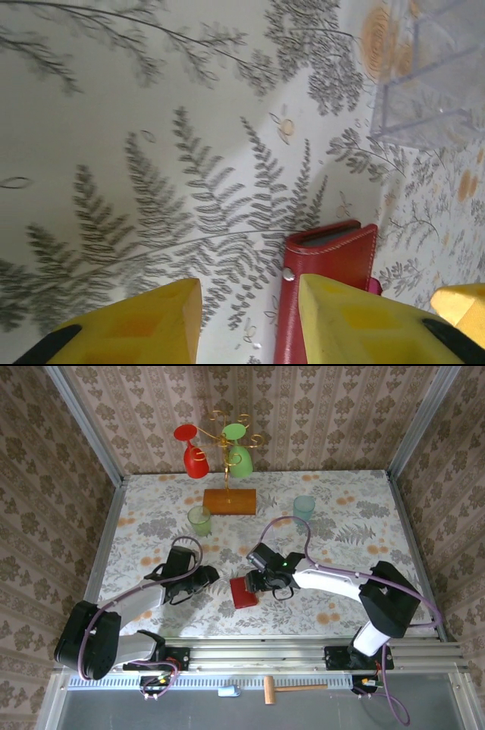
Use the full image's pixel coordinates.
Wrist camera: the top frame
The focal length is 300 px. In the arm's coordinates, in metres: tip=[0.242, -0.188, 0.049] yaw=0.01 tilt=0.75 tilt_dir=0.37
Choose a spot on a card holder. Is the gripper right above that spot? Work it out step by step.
Card holder: pixel (333, 242)
Going straight down, the gripper lands at: (193, 254)
Error right in the image ≈ 0.070 m
Error up in the image ≈ -0.010 m, ignoring height (the point only appears above the landing spot because of the viewpoint)
Image right, in the arm's axes = (cos(yaw), sin(yaw)) = (cos(0.01), sin(0.01)) = (1.000, 0.010)
Image up, in the arm's axes = (-sin(yaw), cos(yaw)) = (-0.010, 1.000)
Move = error right × image right + error up × image up = 0.070 × (1.000, 0.010) + (-0.010) × (-0.010, 1.000) = (0.070, -0.009) m
New position = tip + move = (0.242, -0.188) + (0.070, -0.009) = (0.312, -0.197) m
Length of the move = √(0.070² + (-0.009)²) = 0.071 m
Lined up (within 0.02 m)? 0.071 ≥ 0.02, so no
